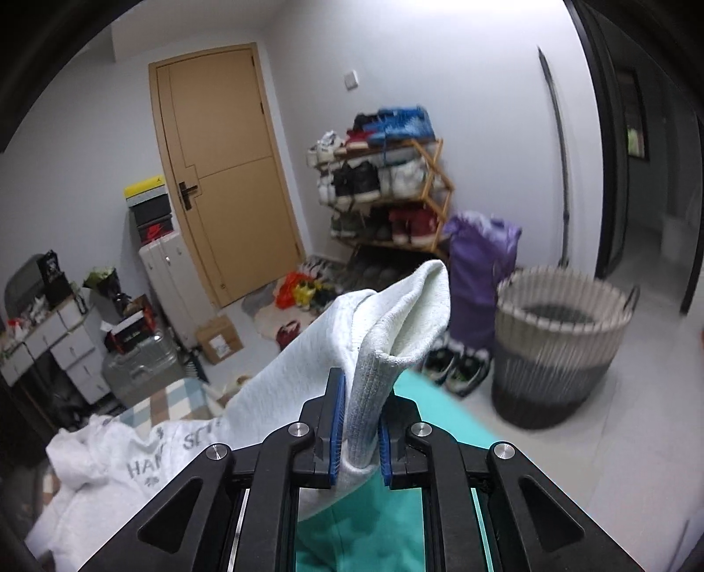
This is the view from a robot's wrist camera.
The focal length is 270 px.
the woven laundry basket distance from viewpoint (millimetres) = 494
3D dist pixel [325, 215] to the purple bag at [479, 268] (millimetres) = 1299
